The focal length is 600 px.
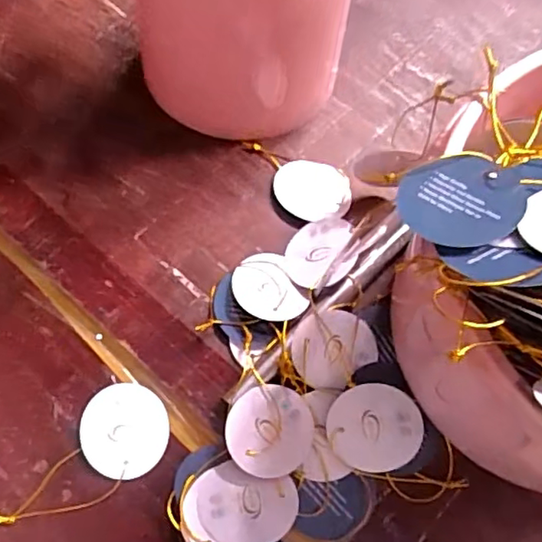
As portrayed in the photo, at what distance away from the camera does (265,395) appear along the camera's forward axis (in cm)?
34.4

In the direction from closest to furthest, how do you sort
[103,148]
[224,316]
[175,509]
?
[175,509]
[224,316]
[103,148]

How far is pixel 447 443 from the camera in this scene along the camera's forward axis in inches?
13.66

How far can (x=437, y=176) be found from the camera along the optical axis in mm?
258

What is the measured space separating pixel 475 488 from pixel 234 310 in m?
0.173

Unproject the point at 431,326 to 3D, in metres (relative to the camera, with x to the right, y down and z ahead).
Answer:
(0.081, 0.028, 0.308)

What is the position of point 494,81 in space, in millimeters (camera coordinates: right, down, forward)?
(102, -86, 285)

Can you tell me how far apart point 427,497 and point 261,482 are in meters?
0.095

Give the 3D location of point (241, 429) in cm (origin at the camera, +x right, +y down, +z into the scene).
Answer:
(-1.7, 8.9, 33.3)

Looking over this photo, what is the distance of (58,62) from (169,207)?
0.157m

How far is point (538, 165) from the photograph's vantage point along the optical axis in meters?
0.265

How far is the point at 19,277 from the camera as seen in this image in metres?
0.376

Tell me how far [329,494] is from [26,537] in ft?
0.551

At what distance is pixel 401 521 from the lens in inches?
13.13

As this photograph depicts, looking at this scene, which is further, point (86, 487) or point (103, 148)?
point (103, 148)

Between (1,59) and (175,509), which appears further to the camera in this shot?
(1,59)

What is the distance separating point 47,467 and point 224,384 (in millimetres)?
112

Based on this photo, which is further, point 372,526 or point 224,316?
point 224,316

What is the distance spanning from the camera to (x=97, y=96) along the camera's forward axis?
17.58 inches

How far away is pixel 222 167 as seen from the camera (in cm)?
42.2

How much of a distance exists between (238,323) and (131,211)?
10.8cm

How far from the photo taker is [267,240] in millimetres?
401

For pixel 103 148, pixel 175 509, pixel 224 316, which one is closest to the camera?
pixel 175 509
